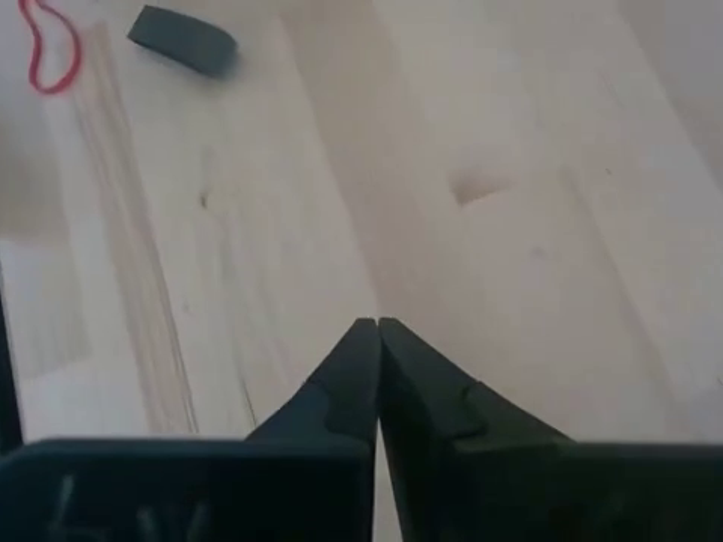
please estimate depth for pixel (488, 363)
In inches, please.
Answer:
approx. 7.8 inches
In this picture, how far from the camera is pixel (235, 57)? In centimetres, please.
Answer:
approx. 24.2 centimetres
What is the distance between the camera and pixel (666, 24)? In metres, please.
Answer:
approx. 0.214 metres
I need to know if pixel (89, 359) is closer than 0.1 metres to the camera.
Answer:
no
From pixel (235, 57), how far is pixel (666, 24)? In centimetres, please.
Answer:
approx. 19.5 centimetres
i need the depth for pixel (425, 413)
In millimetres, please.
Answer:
approx. 73 millimetres
